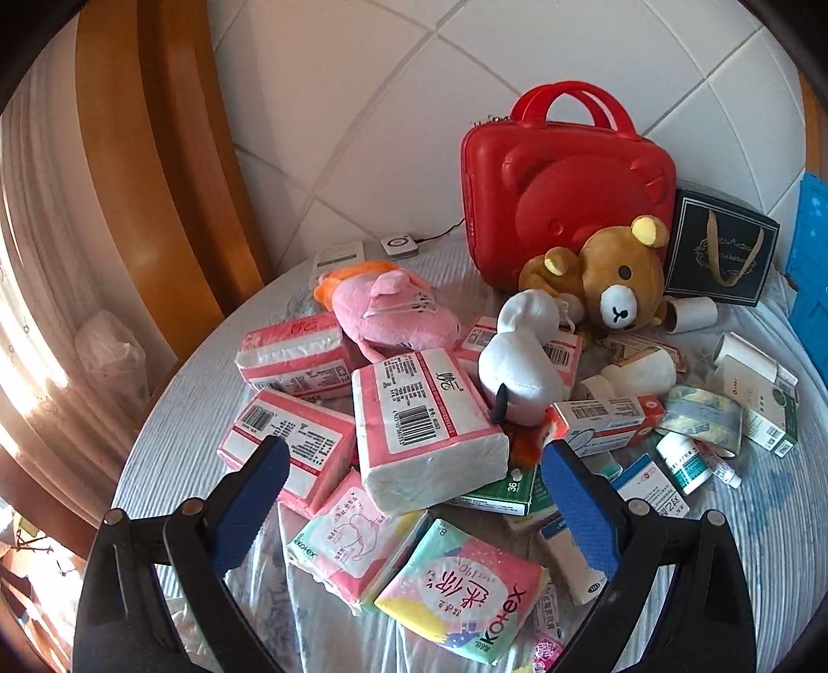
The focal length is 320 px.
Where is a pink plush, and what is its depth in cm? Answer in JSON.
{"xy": [389, 311], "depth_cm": 26.1}
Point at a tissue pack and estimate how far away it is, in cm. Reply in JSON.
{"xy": [429, 444], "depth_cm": 17.4}
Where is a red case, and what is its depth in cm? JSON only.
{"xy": [542, 185], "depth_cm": 30.0}
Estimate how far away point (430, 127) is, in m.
0.480
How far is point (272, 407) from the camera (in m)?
0.264
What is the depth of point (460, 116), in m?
0.458
